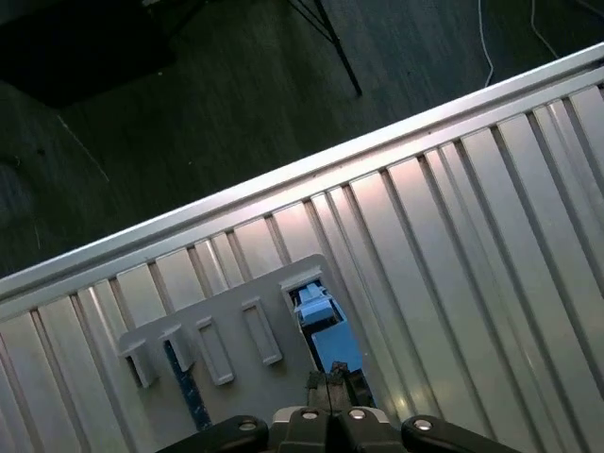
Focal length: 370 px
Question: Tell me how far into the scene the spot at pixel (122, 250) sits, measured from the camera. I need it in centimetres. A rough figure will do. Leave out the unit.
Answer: 35

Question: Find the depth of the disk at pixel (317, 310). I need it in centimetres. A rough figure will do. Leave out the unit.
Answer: 19

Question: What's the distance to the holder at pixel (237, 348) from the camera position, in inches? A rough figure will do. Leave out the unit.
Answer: 13

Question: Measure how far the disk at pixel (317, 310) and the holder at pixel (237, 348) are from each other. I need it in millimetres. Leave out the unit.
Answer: 177

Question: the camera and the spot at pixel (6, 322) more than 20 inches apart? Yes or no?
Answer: no

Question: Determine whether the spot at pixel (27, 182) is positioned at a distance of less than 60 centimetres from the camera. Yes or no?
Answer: no

